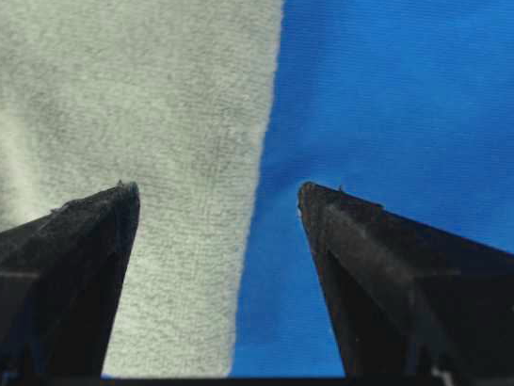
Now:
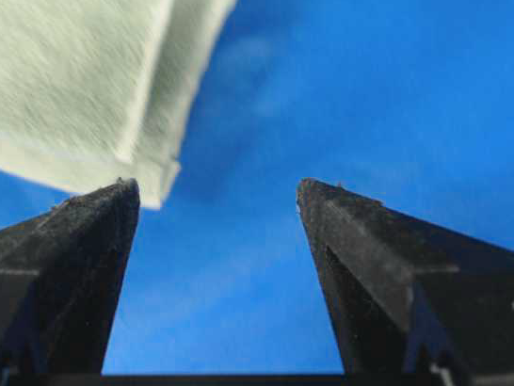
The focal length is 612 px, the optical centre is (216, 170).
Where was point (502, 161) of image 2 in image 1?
out of view
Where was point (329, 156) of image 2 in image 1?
hidden
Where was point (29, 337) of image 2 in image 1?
on the gripper
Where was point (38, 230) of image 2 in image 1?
on the gripper
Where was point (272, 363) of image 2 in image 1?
out of view
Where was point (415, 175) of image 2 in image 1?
hidden
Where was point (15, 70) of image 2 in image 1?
hidden
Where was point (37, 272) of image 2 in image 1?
on the gripper
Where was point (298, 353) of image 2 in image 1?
out of view
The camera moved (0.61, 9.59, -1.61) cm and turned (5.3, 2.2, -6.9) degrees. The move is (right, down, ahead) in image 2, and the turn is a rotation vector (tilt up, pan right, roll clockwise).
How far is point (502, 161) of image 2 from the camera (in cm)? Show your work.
Match in image 1: out of view, so can't triangulate
Estimated depth ~ 31.6 cm
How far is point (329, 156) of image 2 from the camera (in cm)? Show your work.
Match in image 1: hidden, so can't triangulate
Estimated depth ~ 30.4 cm
